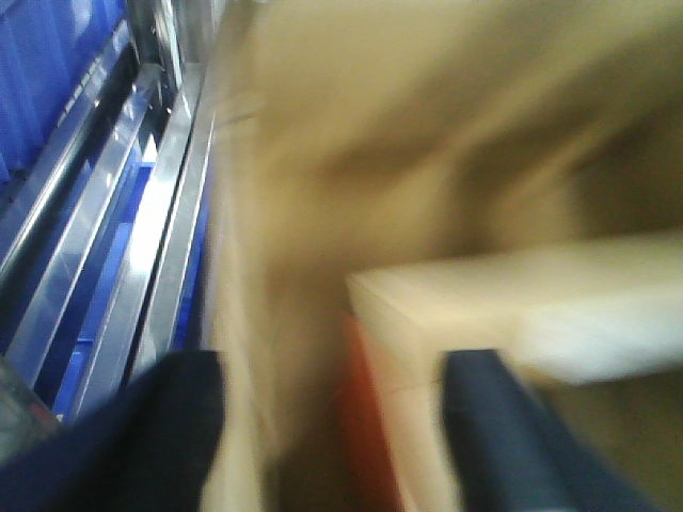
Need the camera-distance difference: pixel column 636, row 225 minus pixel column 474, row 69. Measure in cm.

8 cm.

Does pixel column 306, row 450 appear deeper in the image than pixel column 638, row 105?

No.

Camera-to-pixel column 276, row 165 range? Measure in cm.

40 cm.

